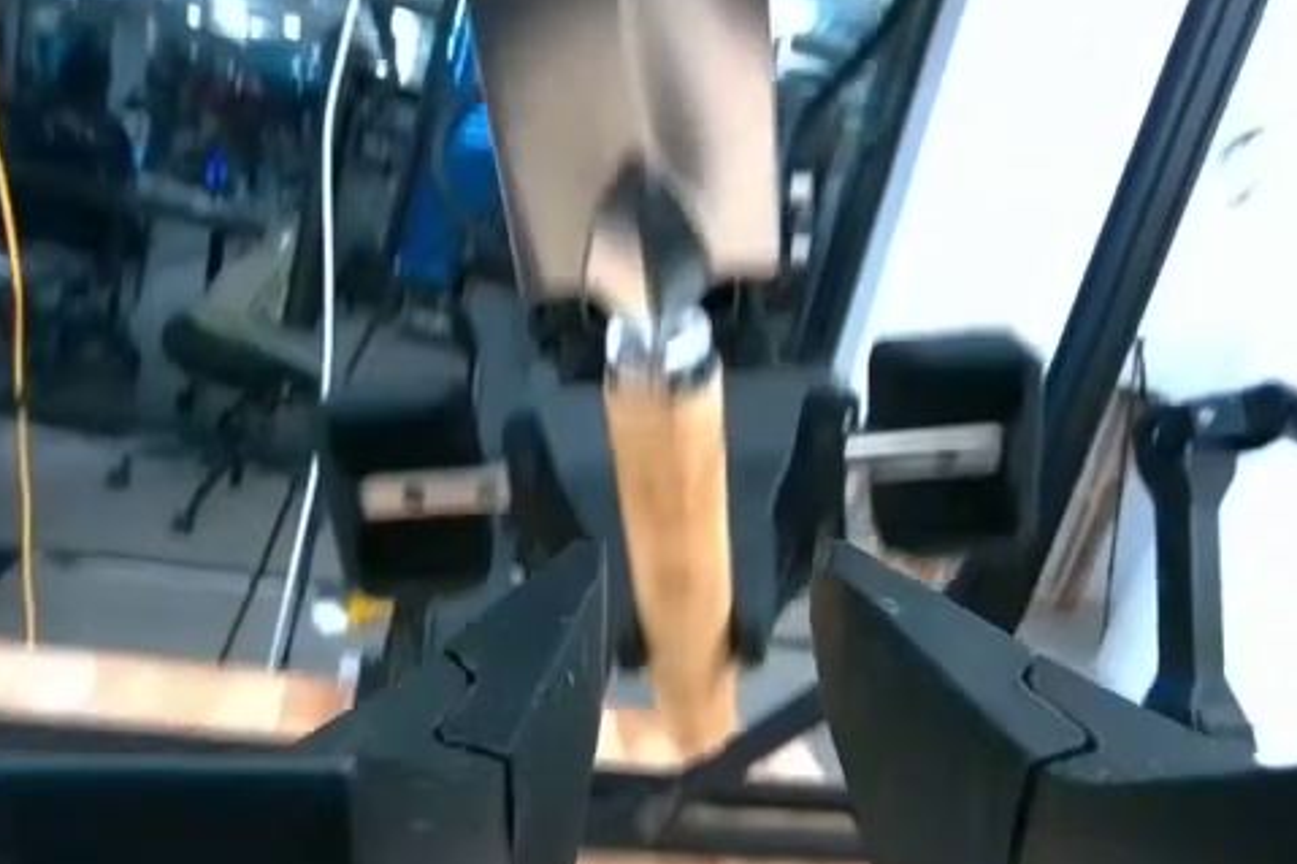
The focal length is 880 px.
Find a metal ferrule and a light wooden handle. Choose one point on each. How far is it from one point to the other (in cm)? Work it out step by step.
Metal ferrule: pixel (662, 358), depth ≈ 12.5 cm
Light wooden handle: pixel (662, 421), depth ≈ 12.8 cm
Offset in the image plane ≈ 0.9 cm
Depth offset = 12.8 − 12.5 = 0.3 cm
Total distance = √(offset in the image plane² + depth offset²) = √(0.9² + 0.3²) = 0.9 cm
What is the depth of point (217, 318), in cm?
280.7
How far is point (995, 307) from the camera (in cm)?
344.1
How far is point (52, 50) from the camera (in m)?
3.020
